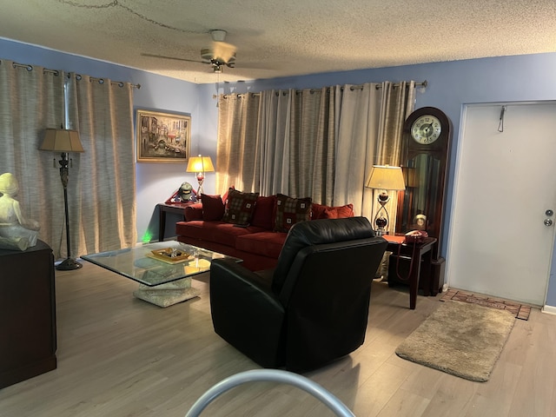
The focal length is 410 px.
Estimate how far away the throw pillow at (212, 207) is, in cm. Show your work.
Opposite edges: (212, 195), (212, 221)
True size ~ 33.6 cm
Size in the image = 221 - 195 = 26 px
Depth = focal length * true size / size in the image = 410 * 33.6 / 26 = 529.8 cm
